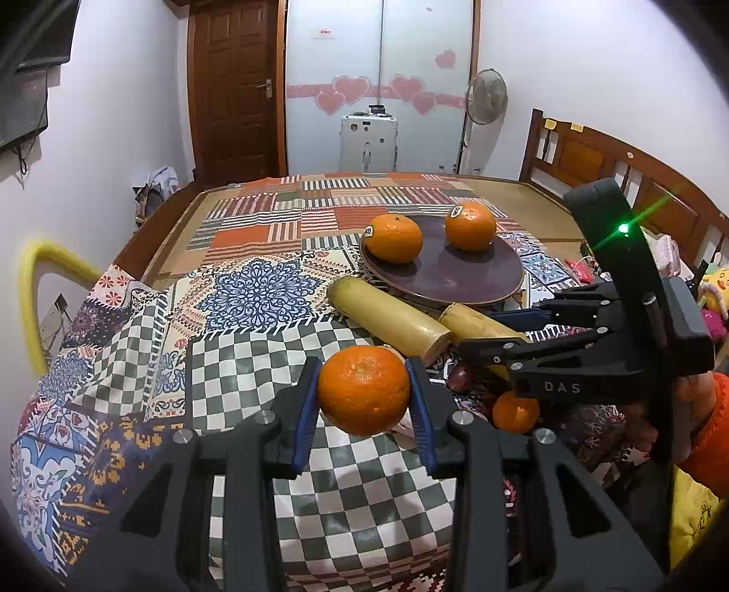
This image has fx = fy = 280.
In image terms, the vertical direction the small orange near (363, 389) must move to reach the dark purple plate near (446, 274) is up.
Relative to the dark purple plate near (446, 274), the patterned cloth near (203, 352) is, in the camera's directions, 9.1 inches left, 2.9 inches down and 3.6 inches back.
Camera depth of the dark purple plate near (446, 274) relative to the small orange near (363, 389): farther.
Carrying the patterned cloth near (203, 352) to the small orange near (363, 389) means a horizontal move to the right in the frame.
